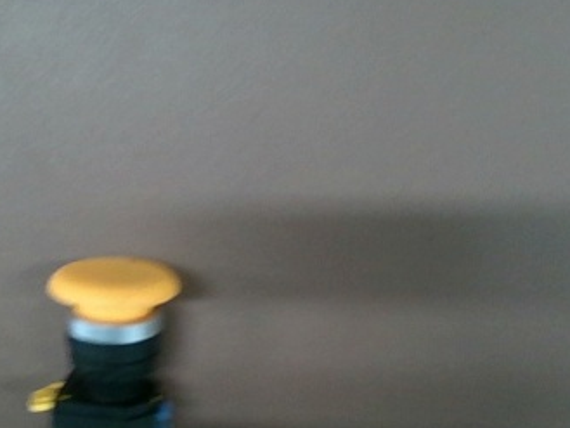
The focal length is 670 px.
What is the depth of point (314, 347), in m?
0.23
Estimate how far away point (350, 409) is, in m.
0.23
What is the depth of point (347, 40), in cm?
20.2
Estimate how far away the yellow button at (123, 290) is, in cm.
19.8
